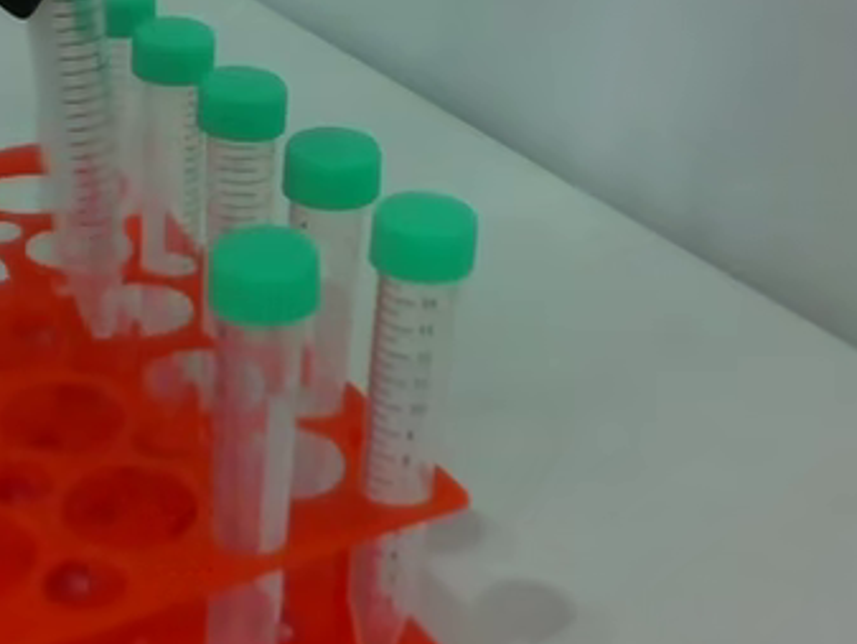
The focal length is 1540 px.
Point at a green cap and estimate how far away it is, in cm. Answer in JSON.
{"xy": [420, 227], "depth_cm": 30.8}
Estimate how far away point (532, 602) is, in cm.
41.6
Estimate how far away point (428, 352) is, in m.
0.33
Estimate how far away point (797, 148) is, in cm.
55.1
